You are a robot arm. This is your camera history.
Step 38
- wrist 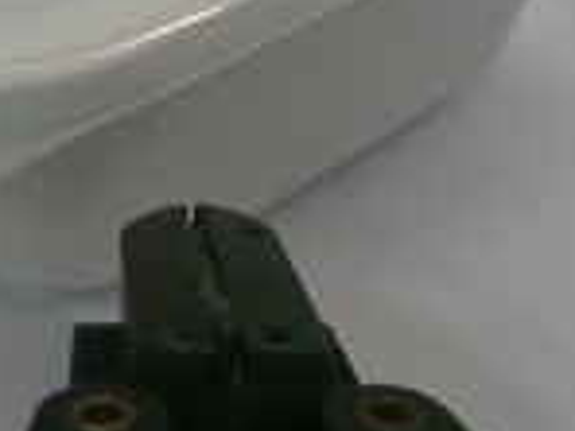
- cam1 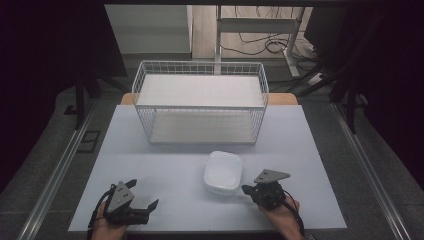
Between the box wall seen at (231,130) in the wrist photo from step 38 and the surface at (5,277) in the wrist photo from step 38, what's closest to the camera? The box wall seen at (231,130) in the wrist photo from step 38.
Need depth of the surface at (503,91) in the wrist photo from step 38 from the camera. 17.5 cm.
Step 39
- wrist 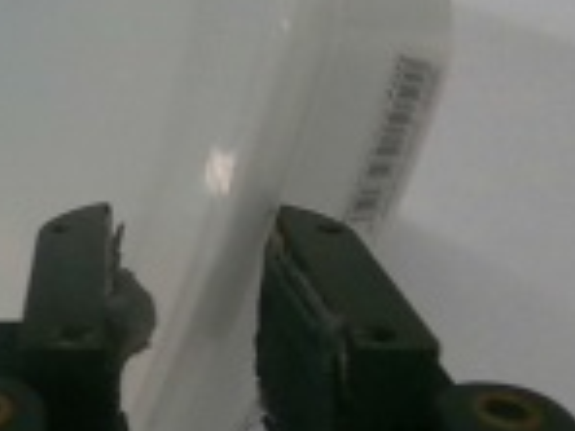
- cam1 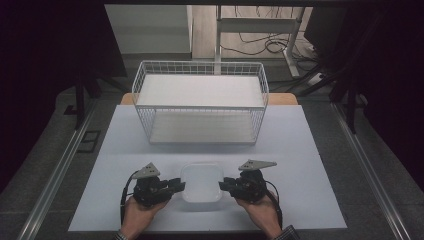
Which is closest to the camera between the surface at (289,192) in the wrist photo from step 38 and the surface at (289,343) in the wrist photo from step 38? The surface at (289,343) in the wrist photo from step 38.
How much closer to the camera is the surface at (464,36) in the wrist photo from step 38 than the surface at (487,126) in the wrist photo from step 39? 5.2 cm.
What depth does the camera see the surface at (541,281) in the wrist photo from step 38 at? 15.5 cm.
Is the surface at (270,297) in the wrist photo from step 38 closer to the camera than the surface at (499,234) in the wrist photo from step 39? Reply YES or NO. YES.
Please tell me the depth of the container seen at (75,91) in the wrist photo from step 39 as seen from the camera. 11.7 cm.
